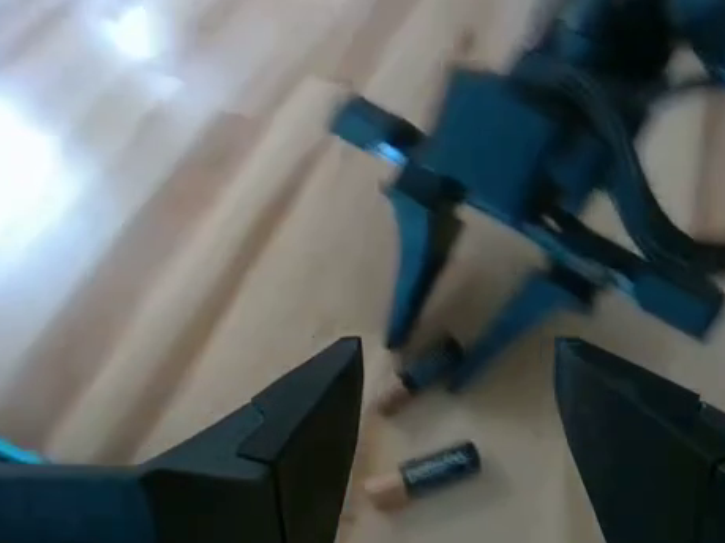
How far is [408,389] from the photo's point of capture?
24.4 centimetres

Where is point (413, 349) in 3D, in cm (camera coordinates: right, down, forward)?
(2.6, 3.9, 25.6)

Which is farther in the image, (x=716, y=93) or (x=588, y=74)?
(x=716, y=93)

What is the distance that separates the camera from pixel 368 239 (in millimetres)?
294

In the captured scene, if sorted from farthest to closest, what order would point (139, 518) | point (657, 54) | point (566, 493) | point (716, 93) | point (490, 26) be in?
point (490, 26), point (716, 93), point (566, 493), point (657, 54), point (139, 518)

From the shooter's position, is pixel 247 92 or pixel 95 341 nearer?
pixel 95 341

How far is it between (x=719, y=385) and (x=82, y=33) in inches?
19.54

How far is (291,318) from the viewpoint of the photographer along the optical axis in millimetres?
273

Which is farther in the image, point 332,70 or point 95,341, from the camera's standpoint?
point 332,70

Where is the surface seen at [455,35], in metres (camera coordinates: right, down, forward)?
(0.071, -0.179, 0.382)

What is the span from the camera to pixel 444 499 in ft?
0.717

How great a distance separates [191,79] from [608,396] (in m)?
0.378

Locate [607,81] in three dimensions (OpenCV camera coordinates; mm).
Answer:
(90, -70, 178)

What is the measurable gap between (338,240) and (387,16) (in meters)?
0.215

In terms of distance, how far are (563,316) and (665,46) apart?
0.139m

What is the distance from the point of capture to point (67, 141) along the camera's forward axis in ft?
1.182

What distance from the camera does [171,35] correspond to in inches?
16.23

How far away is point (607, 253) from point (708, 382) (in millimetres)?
111

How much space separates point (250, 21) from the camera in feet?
1.354

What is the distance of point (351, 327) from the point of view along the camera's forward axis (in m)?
0.266

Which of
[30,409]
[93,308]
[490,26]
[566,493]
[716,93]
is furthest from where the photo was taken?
[490,26]

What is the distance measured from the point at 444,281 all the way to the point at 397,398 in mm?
69

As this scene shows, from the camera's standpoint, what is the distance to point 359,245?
0.957ft
